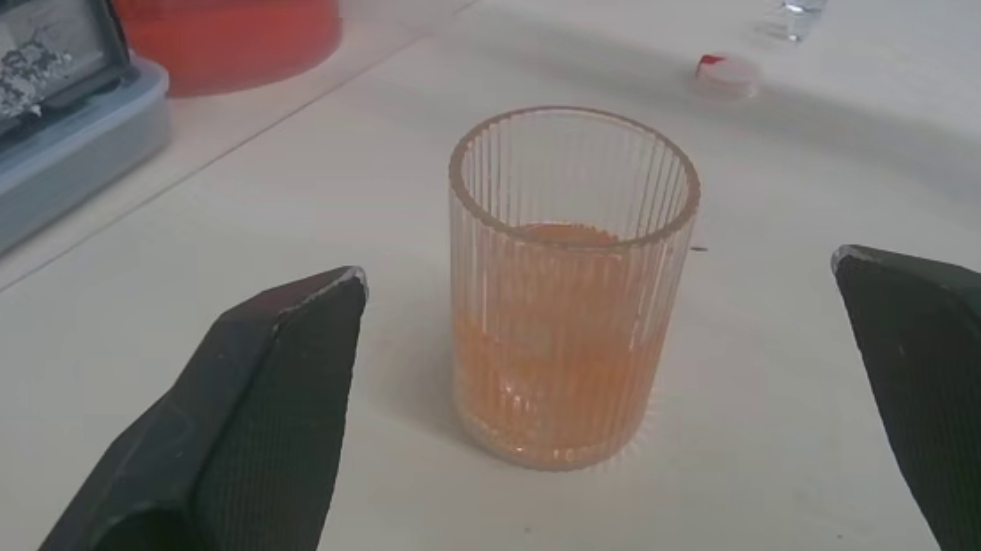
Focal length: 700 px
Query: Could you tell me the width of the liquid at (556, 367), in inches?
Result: 2.4
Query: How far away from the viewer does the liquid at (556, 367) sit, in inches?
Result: 7.7
